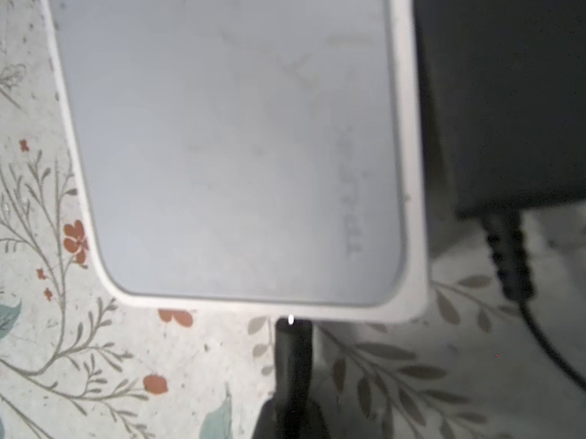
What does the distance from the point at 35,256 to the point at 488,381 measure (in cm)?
13.4

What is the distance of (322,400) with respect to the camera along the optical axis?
97 mm

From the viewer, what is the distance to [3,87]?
114mm

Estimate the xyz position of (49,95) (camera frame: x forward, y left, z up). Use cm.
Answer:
(10.8, 7.0, 3.4)

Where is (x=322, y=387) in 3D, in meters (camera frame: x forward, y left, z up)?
(0.096, -0.007, -0.039)

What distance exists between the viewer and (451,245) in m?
0.08

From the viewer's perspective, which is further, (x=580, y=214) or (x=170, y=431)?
(x=170, y=431)

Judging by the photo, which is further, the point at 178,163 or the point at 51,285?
the point at 51,285

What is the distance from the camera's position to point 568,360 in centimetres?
7.4

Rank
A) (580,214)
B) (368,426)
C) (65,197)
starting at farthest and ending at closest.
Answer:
(65,197) > (368,426) > (580,214)

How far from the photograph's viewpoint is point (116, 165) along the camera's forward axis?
0.243 ft

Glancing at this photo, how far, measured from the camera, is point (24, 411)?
0.15 metres

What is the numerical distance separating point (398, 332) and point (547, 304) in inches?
1.14

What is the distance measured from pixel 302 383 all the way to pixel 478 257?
4.4cm

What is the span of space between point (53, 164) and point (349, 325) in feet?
0.31

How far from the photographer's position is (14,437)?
0.15 m

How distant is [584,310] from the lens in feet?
0.23

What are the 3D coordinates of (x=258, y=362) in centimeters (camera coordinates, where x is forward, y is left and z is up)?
(10.1, 0.9, -3.5)

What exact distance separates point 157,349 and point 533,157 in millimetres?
105

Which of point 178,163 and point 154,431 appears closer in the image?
point 178,163

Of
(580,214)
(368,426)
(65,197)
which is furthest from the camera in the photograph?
(65,197)

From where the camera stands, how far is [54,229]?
0.391 feet
